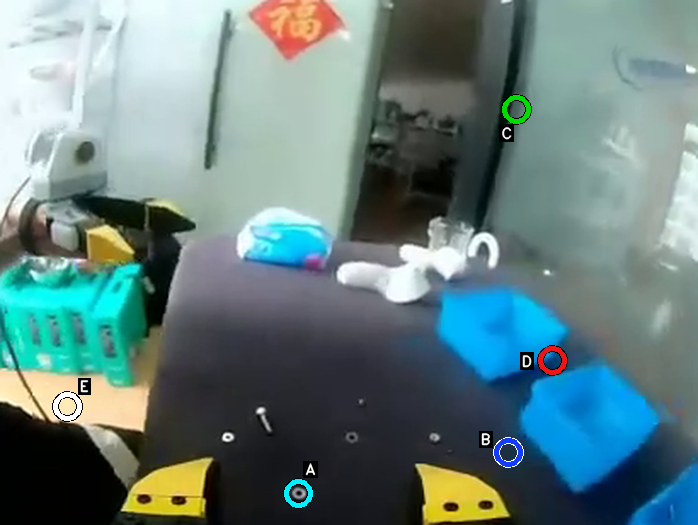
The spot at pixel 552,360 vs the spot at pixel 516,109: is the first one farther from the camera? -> No.
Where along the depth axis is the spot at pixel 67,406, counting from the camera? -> 92.3 cm.
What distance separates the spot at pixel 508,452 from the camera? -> 28.2 cm.
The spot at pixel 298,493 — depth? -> 21.7 cm.
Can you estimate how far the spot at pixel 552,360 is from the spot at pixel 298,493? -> 41.0 cm.
